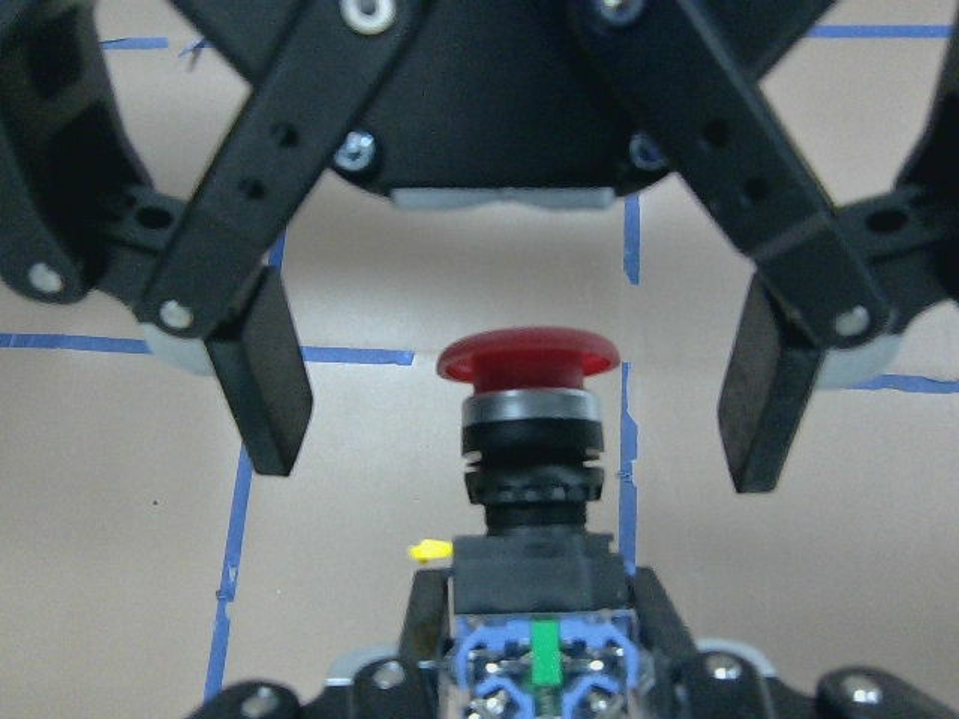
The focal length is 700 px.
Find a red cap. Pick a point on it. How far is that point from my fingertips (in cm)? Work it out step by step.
Where the fingertips would meet: at (533, 610), depth ≈ 16.0 cm
Red cap: at (520, 358), depth ≈ 13.8 cm
Forward = object depth - fingertip depth = 13.8 - 16.0 = -2.2 cm
Right of the fingertips ≈ -0.4 cm
Down from the fingertips ≈ -5.8 cm
Distance = sqrt(forward^2 + right^2 + down^2) = sqrt((-2.2)^2 + (-0.4)^2 + (-5.8)^2) = 6.2 cm
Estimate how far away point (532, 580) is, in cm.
12.4
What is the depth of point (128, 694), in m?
0.417
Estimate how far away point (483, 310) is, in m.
0.451
